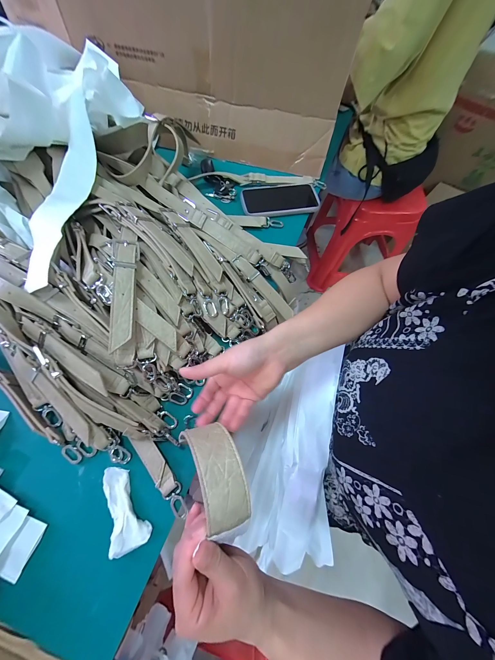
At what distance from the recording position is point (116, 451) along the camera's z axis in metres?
0.316

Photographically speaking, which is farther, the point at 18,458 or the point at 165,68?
the point at 165,68

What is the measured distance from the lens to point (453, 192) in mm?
1067

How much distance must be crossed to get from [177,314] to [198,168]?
17.49 inches

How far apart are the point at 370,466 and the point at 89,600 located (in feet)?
1.156

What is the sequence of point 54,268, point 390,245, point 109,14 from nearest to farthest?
point 54,268 < point 109,14 < point 390,245

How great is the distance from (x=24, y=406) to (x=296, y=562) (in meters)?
0.516

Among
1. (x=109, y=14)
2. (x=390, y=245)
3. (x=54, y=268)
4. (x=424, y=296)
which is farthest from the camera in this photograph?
(x=390, y=245)

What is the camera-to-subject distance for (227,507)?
19.5 cm

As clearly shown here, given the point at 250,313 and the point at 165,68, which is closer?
the point at 250,313

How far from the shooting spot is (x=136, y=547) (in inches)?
11.17

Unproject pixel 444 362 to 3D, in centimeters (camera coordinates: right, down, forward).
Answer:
(16.7, 2.8, 19.6)

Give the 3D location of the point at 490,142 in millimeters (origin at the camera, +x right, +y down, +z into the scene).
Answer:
(946, -731, 900)

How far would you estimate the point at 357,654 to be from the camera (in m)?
0.221

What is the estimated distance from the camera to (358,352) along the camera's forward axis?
0.915 feet

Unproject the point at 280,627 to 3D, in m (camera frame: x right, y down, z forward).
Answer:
(0.031, 0.275, 0.214)

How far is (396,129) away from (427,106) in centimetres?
7.3

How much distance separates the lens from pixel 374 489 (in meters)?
0.213

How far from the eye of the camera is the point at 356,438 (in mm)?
244

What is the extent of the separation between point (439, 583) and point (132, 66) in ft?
3.008

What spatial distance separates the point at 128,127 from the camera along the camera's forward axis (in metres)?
0.429

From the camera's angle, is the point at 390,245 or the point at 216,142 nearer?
the point at 216,142

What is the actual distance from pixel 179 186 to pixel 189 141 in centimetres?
20.5
